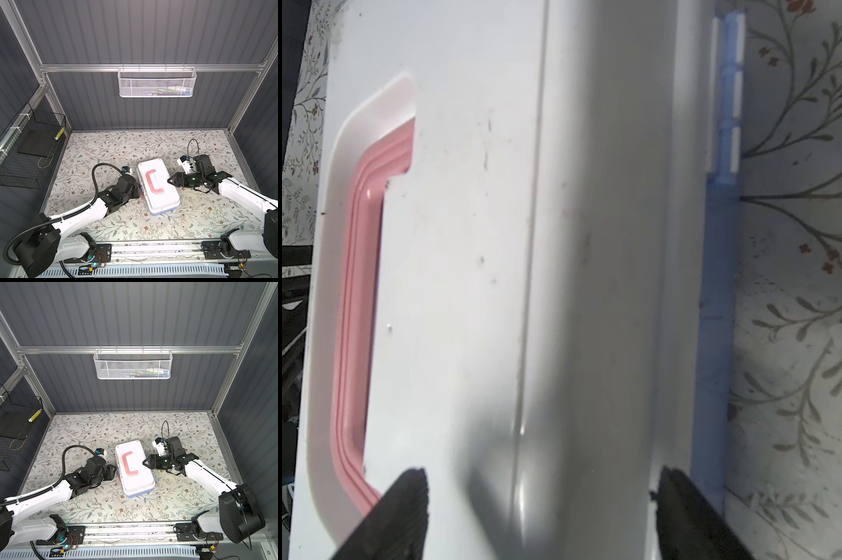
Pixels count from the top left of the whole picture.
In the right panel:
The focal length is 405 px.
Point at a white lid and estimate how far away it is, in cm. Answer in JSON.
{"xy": [475, 222], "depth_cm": 9.3}
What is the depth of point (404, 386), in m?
0.112
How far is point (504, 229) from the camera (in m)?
0.085
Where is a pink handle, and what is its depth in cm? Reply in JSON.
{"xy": [356, 314], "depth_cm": 14.9}
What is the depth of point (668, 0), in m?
0.094
